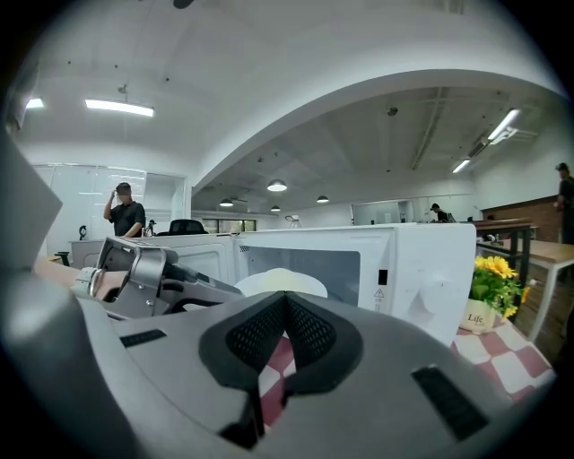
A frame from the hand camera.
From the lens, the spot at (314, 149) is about three hundred ninety-nine centimetres away.
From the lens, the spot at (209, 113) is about two hundred twelve centimetres away.
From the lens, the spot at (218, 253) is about twenty-nine centimetres away.
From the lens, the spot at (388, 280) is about fifteen centimetres away.
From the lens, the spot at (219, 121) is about two hundred sixteen centimetres away.
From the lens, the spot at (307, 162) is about four hundred eighty-three centimetres away.
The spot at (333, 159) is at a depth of four hundred sixty-two centimetres.
